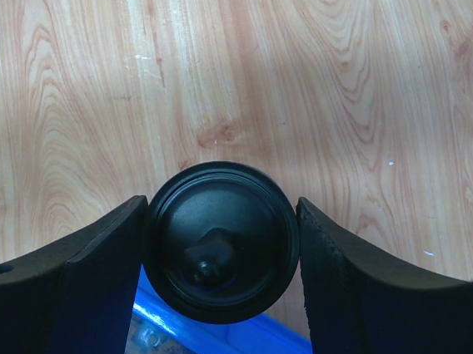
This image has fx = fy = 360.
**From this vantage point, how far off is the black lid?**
0.125 metres

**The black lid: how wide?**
0.058 metres

